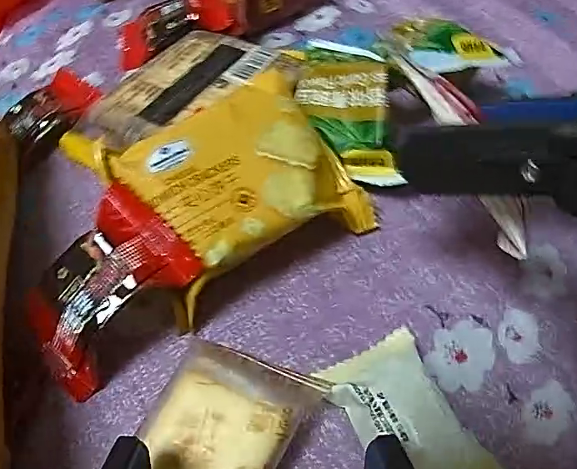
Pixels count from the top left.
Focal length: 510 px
Is the spot at pixel 230,420 located more distant from the camera compared to the spot at pixel 50,135? No.
Work out whether the spot at pixel 533,110 or the spot at pixel 143,75 is the more distant one. The spot at pixel 143,75.
how far the spot at pixel 332,414 from the spot at pixel 143,75 16.4 cm.
